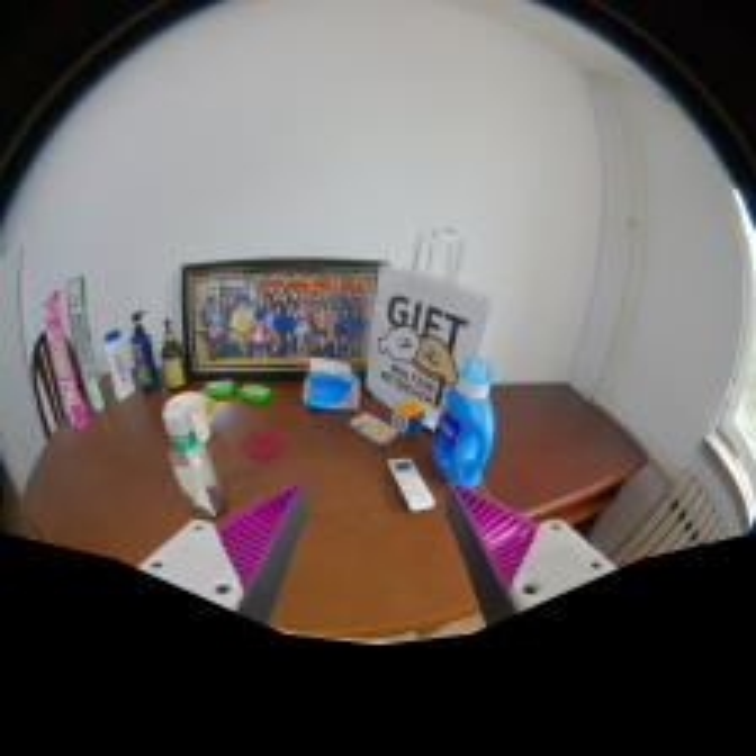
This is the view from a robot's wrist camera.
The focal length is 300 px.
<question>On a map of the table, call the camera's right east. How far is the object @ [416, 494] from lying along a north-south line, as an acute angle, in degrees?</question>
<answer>18</answer>
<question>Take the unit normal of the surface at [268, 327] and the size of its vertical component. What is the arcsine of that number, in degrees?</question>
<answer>12</answer>
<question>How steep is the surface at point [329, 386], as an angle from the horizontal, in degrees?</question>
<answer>78</answer>
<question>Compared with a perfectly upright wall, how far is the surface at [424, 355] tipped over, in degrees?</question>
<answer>2</answer>
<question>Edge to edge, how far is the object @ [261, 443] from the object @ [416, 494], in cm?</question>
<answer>22.0</answer>
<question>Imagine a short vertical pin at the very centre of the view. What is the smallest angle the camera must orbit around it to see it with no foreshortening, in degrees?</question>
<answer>28</answer>
